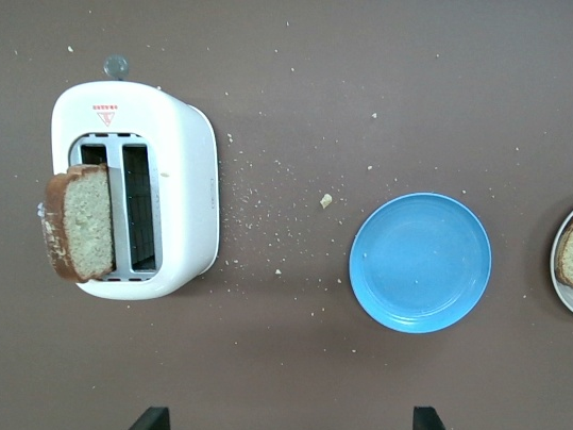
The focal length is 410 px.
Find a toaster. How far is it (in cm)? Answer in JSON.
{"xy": [153, 141], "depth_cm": 40.4}
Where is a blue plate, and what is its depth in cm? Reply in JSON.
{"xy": [420, 250], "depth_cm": 58.5}
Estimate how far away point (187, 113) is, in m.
0.455
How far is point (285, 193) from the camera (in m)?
0.574
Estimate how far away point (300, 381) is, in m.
0.626
